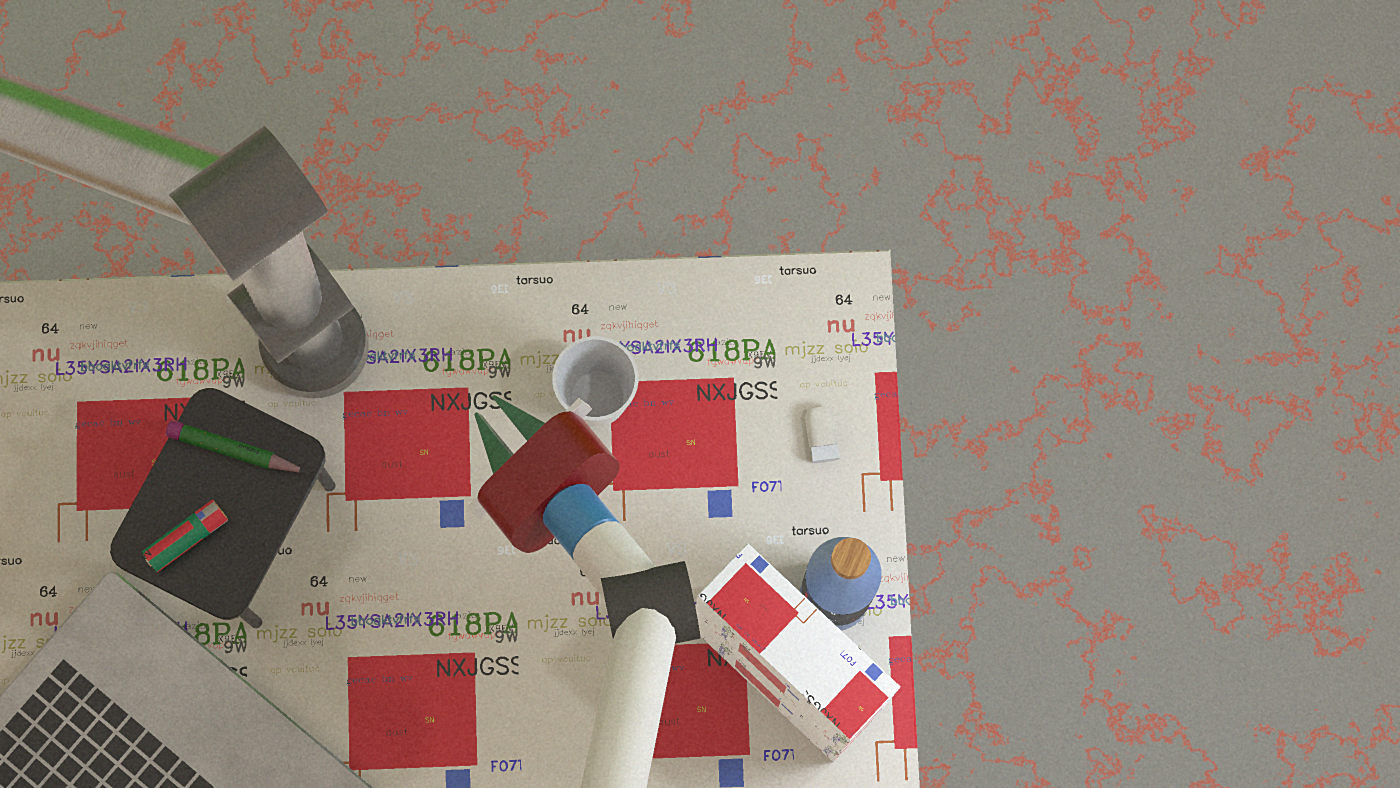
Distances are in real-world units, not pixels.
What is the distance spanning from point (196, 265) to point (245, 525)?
0.956 metres

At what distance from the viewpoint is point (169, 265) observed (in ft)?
10.446

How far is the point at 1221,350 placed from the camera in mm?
3177

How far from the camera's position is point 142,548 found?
227.9 centimetres

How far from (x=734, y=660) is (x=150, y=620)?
49.4cm

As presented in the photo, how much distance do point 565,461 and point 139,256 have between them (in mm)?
1230

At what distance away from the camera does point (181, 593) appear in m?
2.272

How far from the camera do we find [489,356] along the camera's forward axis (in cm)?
245.2

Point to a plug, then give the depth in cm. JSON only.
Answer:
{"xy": [822, 434], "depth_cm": 242.3}

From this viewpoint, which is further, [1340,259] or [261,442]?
[1340,259]

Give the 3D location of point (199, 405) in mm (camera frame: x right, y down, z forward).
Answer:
(-406, 9, 2303)

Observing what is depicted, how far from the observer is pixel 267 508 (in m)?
2.287

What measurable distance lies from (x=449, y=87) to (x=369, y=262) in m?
0.223

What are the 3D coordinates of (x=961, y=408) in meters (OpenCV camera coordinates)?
(0.291, 0.016, 3.161)

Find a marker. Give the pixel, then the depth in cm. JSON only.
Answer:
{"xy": [229, 447], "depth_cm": 228.2}

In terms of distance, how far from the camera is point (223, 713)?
2.376 m

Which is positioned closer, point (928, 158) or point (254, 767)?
point (254, 767)

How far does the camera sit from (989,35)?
324.8 cm

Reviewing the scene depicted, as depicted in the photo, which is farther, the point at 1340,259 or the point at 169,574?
the point at 1340,259
